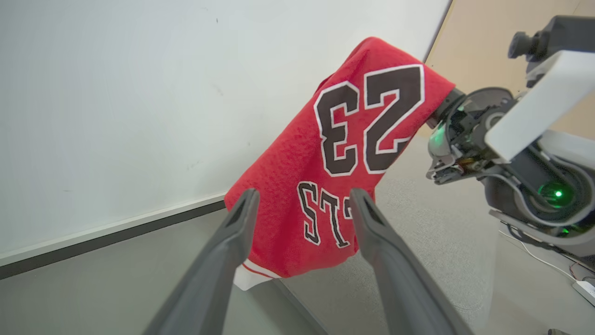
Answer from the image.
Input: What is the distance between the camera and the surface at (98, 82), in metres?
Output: 0.430
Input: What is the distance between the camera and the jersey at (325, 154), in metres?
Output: 0.209
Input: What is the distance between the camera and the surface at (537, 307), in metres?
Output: 0.805
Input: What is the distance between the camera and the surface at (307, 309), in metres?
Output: 0.487
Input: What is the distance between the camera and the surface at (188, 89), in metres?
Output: 0.560
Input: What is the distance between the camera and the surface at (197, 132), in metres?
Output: 0.636
